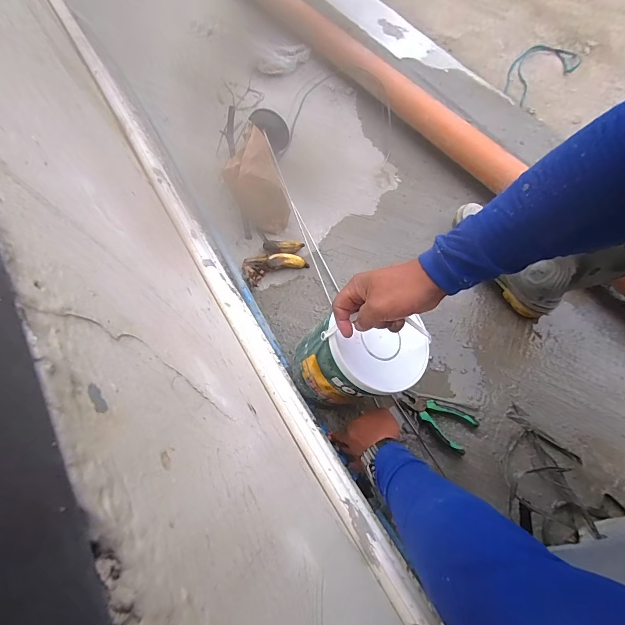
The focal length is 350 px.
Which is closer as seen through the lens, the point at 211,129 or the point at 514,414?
the point at 514,414

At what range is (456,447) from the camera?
687mm

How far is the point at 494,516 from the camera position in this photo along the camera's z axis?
0.344m

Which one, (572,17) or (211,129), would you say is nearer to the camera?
(211,129)

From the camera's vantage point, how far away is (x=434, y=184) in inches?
36.95

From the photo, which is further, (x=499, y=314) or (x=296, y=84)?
(x=296, y=84)

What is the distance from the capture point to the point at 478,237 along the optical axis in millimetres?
349

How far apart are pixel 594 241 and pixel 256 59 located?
1135mm

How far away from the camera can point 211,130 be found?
3.387 feet

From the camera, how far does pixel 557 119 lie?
1.298 m

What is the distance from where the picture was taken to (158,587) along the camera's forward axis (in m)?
0.067

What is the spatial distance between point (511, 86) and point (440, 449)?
56.61 inches

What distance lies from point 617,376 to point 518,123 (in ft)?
2.439

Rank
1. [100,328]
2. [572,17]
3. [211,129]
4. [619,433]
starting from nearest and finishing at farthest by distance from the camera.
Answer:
[100,328] < [619,433] < [211,129] < [572,17]

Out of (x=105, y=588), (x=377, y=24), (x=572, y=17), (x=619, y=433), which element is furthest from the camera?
(x=572, y=17)

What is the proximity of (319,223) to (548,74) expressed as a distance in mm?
1242

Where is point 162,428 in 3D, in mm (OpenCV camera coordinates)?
(-47, 37, 110)

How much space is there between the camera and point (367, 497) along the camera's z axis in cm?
63.8

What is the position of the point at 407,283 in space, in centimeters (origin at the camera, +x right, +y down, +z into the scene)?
(10.6, -3.2, 38.8)

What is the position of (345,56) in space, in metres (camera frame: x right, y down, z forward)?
(0.095, -0.736, 1.000)

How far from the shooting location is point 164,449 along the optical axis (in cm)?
10.3

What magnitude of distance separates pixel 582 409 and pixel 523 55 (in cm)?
148.4

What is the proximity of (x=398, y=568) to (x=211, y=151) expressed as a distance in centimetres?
105.0
